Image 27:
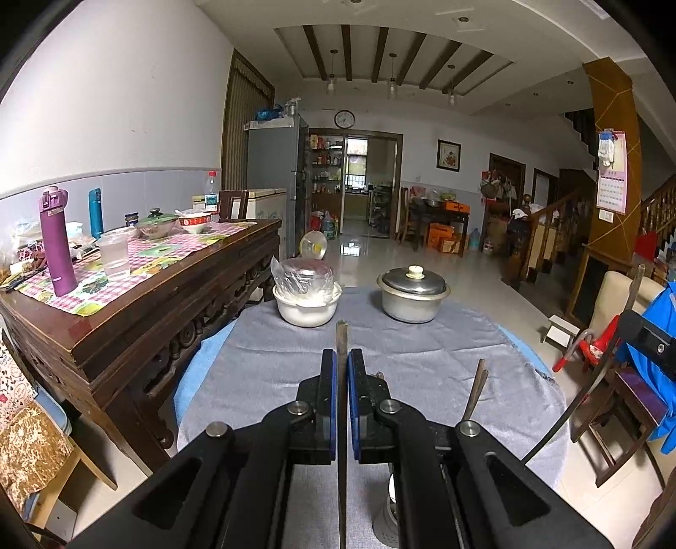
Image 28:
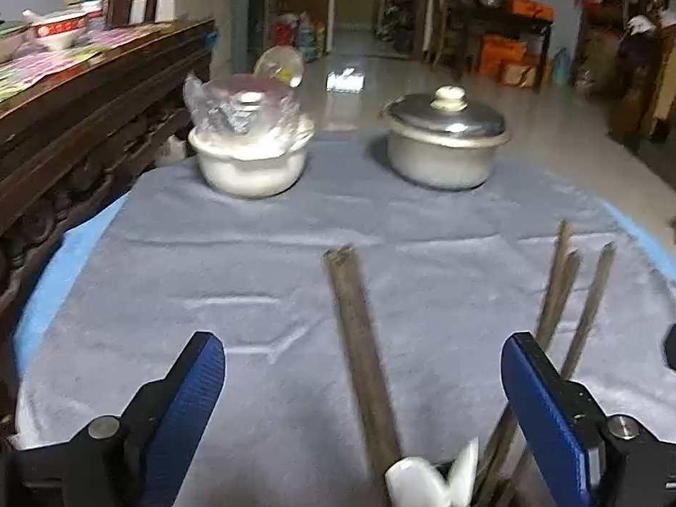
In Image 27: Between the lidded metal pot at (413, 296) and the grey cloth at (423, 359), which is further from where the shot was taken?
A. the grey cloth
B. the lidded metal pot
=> B
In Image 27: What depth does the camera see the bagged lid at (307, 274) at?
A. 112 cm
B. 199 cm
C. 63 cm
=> C
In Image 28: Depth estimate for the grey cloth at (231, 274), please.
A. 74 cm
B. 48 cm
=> B
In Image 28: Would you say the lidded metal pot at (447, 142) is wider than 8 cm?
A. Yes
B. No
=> A
